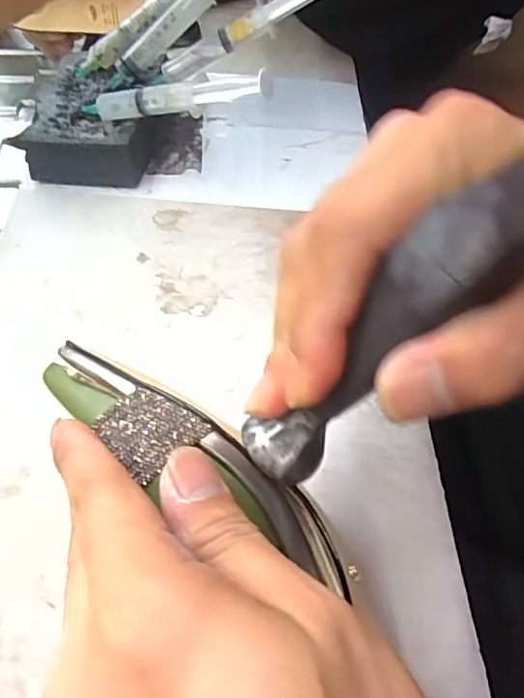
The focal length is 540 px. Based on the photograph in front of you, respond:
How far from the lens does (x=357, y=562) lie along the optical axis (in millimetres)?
231

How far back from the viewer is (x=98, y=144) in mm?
345

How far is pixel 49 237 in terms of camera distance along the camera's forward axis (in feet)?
1.11

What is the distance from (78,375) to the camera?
19.6 cm

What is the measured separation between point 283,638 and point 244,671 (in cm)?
1.1

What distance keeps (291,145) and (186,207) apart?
0.10 meters

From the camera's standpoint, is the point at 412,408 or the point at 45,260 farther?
the point at 45,260

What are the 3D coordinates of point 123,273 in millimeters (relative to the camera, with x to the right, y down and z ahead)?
(-85, -46, 326)

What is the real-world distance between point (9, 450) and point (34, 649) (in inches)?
3.50

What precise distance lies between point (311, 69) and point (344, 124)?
101 millimetres

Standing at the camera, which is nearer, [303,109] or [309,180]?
[309,180]

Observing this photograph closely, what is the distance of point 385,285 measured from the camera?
0.468ft

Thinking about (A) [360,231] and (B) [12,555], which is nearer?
(A) [360,231]

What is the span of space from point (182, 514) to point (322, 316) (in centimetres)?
6.7

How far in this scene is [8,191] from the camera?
0.45 meters

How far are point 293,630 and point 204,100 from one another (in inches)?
11.67

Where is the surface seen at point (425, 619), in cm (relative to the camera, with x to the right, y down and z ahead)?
(6.5, 10.9, 22.1)

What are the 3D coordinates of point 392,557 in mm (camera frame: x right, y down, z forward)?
(55, 89, 233)

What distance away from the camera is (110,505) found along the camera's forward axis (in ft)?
0.46

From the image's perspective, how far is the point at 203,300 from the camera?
0.31 metres

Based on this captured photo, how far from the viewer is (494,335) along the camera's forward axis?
13.2 centimetres

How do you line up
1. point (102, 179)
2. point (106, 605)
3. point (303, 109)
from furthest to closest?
point (303, 109) > point (102, 179) > point (106, 605)

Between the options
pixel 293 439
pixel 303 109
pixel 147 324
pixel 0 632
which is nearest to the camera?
pixel 293 439
